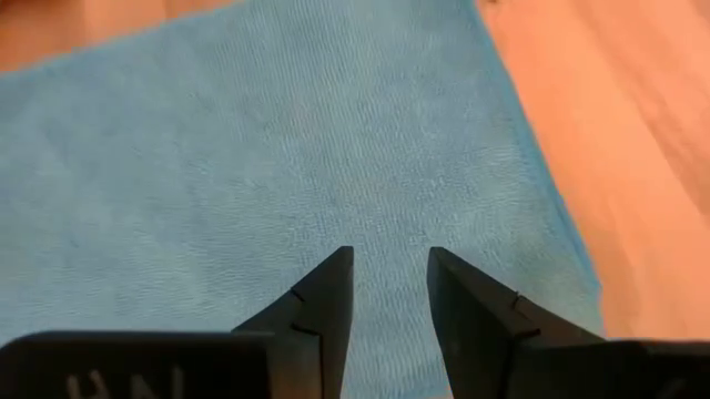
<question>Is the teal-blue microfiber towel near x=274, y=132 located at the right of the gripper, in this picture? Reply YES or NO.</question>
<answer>NO.</answer>
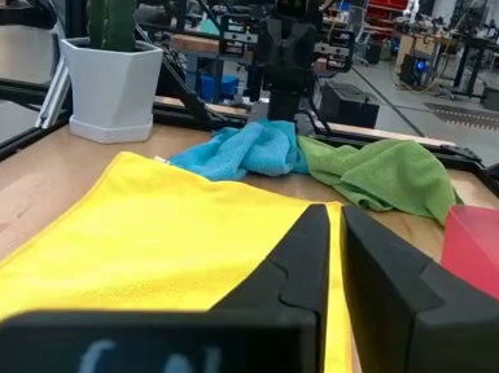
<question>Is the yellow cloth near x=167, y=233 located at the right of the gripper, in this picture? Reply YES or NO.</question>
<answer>NO.</answer>
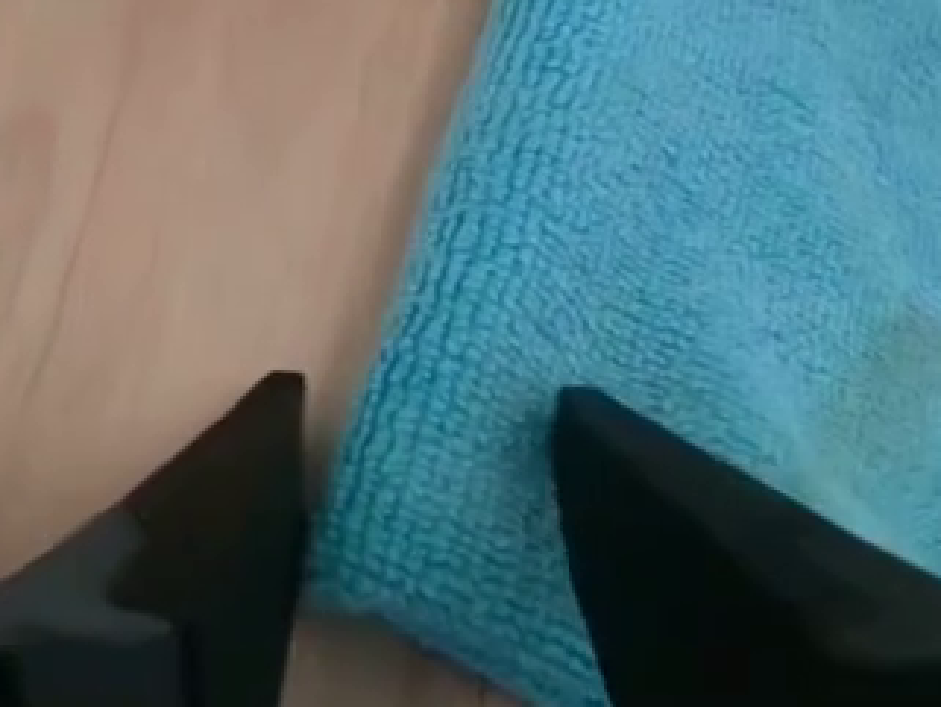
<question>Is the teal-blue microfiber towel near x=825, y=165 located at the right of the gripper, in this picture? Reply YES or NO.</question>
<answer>YES.</answer>
